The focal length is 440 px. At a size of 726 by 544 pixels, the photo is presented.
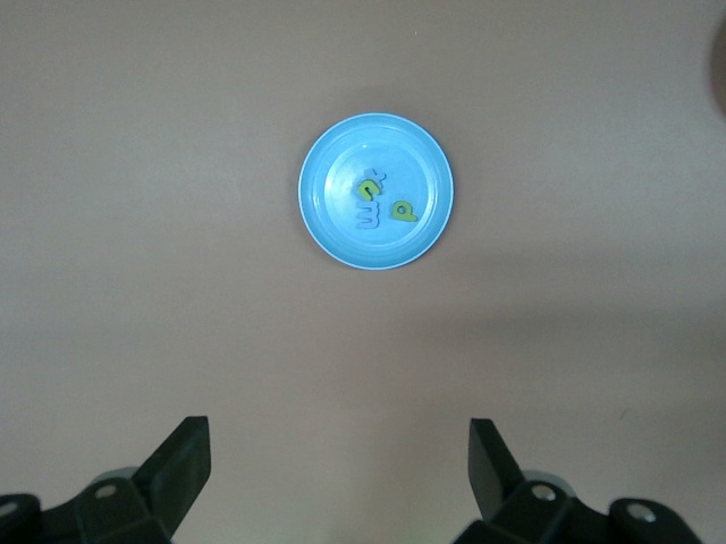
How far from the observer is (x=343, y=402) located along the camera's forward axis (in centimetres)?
63.6

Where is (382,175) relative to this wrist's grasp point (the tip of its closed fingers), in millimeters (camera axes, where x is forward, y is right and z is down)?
(414, 32, -196)

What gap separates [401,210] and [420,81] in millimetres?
167

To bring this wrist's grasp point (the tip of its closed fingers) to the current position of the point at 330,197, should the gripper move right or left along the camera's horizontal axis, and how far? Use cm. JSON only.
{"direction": "left", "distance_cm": 3.7}

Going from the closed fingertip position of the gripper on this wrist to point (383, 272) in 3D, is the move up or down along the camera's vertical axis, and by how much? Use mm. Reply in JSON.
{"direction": "up", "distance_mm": 68}

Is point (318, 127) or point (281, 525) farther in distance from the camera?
point (281, 525)

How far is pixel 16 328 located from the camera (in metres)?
0.629

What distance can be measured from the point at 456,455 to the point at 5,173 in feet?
2.444

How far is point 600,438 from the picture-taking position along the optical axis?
635 mm

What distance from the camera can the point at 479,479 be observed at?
13.4 centimetres

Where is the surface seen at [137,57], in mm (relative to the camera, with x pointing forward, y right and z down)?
(566, -297, -286)

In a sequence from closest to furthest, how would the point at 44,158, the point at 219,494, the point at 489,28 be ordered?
1. the point at 489,28
2. the point at 44,158
3. the point at 219,494

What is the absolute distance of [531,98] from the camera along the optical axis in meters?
0.564

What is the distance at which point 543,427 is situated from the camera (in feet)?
2.081

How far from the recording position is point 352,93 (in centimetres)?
56.8

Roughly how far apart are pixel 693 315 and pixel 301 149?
58.4 centimetres

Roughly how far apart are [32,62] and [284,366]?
521 millimetres

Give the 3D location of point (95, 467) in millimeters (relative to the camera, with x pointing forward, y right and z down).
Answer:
(662, -411, 290)

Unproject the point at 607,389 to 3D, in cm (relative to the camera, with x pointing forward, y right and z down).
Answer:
(62.3, 34.4, 16.1)

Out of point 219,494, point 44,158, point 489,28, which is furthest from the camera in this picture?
point 219,494

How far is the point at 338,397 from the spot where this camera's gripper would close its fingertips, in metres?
0.484

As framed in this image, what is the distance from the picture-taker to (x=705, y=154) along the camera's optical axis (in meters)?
0.570

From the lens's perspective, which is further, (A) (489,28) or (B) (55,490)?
(B) (55,490)

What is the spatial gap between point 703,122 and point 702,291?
0.735ft

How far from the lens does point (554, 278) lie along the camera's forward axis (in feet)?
1.969

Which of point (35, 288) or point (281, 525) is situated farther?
point (281, 525)

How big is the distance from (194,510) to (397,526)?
0.313 m
